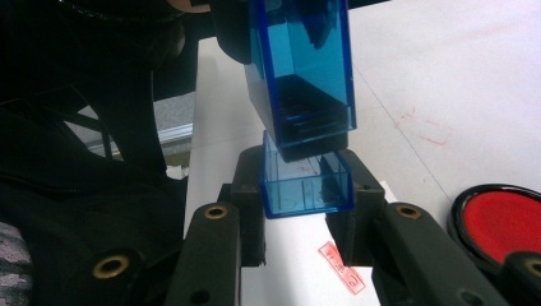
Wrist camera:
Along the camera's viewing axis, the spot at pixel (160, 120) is 142.5cm out.
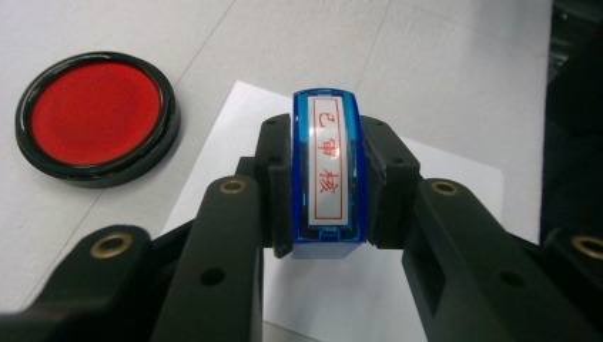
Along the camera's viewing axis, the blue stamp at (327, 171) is 9.5cm out.
